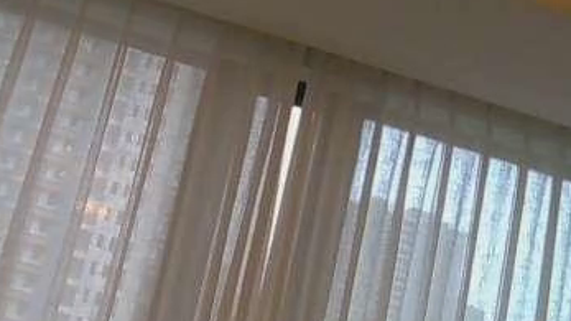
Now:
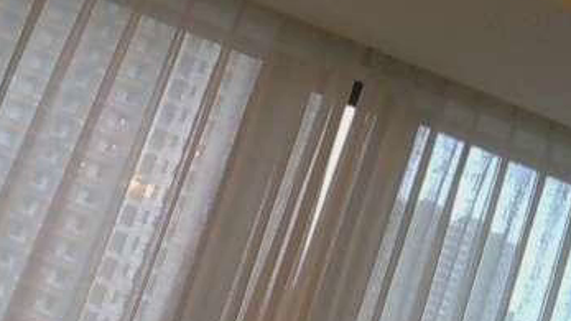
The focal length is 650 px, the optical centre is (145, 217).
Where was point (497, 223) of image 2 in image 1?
[449, 207]
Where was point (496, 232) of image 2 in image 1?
[448, 217]
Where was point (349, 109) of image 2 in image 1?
[296, 110]
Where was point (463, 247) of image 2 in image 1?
[419, 236]
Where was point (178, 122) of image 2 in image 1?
[125, 142]
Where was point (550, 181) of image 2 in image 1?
[493, 162]
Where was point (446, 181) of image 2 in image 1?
[396, 171]
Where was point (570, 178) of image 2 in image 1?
[511, 157]
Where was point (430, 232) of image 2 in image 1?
[386, 224]
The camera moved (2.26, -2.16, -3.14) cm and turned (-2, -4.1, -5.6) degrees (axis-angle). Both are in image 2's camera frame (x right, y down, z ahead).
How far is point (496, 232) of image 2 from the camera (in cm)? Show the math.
In image 1: (448, 217)
Lens distortion: small
Corrected for the turn = (448, 217) rotated by (2, 4.1, 5.6) degrees = (506, 227)
Shift in x = 506 - 496 = 10 px
Pixels from centre = 506 - 145 = 361 px
Depth = (focal length × move right - pixels from centre × move ahead) / shift = (650 × 2.26 - 361 × (-3.14)) / 10 = (1469 - (-1133.54)) / 10 = 2602.54 / 10 = 260.3 cm
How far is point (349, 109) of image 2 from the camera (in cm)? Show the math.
In image 1: (296, 110)
Lens distortion: small
Corrected for the turn = (296, 110) rotated by (2, 4.1, 5.6) degrees = (358, 102)
Shift in x = 358 - 349 = 9 px, too small to triangulate
Estimated depth ≈ 266.2 cm
